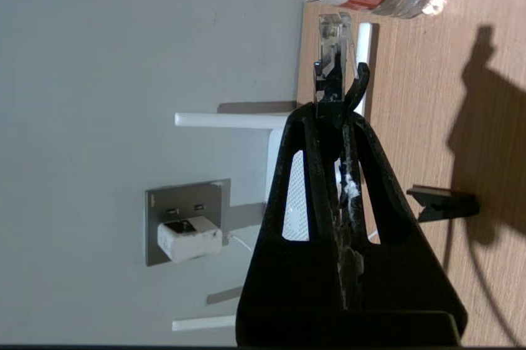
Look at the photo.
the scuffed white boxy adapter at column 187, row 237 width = 45 mm.
